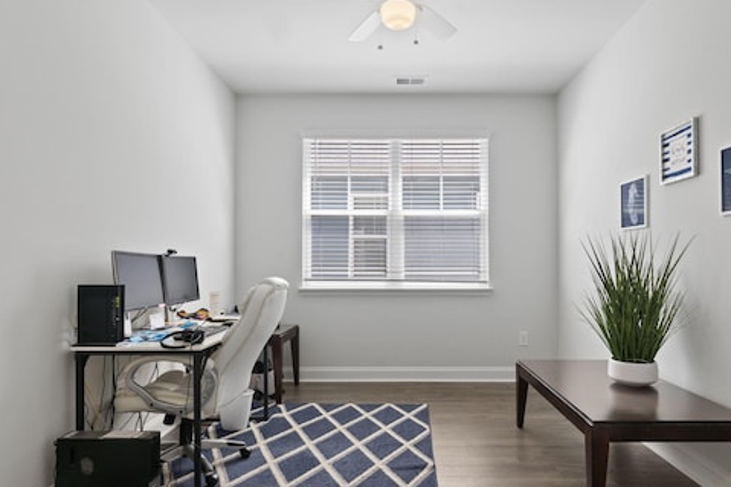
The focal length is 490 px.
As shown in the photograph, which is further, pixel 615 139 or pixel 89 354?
pixel 615 139

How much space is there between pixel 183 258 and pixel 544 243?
123 inches

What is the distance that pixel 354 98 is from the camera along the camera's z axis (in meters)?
4.68

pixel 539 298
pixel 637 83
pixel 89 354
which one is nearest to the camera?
pixel 89 354

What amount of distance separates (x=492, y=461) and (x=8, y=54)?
2.96 metres

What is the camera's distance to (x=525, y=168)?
4.56 m

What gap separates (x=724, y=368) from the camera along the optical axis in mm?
2170

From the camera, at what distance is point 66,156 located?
2.40 m

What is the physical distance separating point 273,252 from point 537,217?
2.52 metres

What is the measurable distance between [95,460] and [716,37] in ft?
11.2

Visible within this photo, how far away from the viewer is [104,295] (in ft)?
7.68

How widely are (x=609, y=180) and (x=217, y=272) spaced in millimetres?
3214

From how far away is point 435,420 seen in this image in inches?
131

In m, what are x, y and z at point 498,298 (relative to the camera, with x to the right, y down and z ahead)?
(1.25, 0.52, 4.49)

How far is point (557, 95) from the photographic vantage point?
14.9 feet

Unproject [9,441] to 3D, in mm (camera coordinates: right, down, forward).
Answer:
(-1427, 803, 2036)

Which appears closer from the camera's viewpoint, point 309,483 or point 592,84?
point 309,483

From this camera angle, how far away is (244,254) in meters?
4.69

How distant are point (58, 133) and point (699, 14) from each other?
10.5 feet

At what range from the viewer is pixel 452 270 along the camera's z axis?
4577 millimetres

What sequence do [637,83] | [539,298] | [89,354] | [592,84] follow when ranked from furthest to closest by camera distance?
[539,298], [592,84], [637,83], [89,354]

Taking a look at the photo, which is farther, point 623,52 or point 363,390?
point 363,390

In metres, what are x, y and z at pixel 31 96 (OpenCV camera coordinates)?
(-1.41, -0.62, 2.20)
